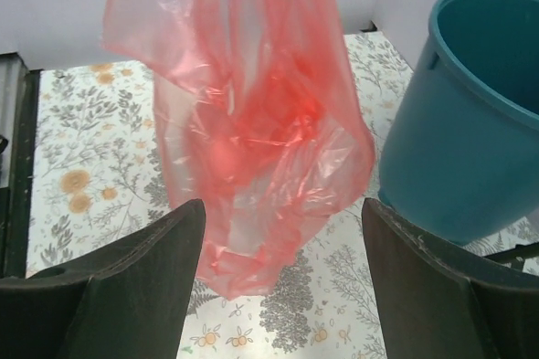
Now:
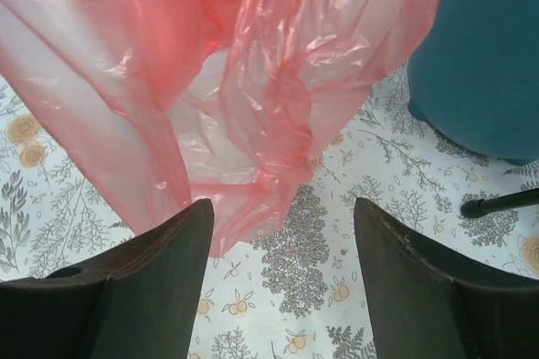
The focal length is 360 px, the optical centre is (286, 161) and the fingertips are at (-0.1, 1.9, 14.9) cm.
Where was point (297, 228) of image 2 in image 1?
[289, 281]
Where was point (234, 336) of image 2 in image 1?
out of view
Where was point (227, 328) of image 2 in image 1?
[229, 357]
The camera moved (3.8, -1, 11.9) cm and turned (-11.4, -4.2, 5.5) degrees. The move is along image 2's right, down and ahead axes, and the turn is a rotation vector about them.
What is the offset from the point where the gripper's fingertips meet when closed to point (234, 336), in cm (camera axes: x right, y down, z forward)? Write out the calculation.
Match in image 1: out of view, so can't triangulate
Depth ≈ 32.0 cm
Right of the camera ≈ -4.7 cm
Down from the camera ≈ 15.7 cm
From the fingertips = (right, down, depth) - fingertips = (-4.7, 15.7, 32.0) - (-0.1, 1.9, 14.9) = (-4.6, 13.8, 17.1) cm
Between the fingers? no
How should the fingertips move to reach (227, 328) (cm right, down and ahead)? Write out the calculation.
Match in image 1: (229, 357)
Lens distortion: small
Corrected for the turn = (229, 357) rotated by (11.4, 4.2, -5.5) degrees = (273, 274)
Shift in y = 274 - 328 = -54 px
Pixels from centre = 274 - 161 = 113 px
Depth = (focal length × move down - pixels from centre × move ahead) / shift = (360 × (-1) - 113 × 11.9) / (-54) = (-360 - 1344.7) / (-54) = -1704.7 / (-54) = 31.6 cm
Right of the camera ≈ -5.2 cm
Down from the camera ≈ 14.8 cm
From the fingertips = (right, down, depth) - fingertips = (-5.2, 14.8, 31.6) - (-0.1, 1.9, 14.9) = (-5.1, 12.9, 16.7) cm
Between the fingers? no
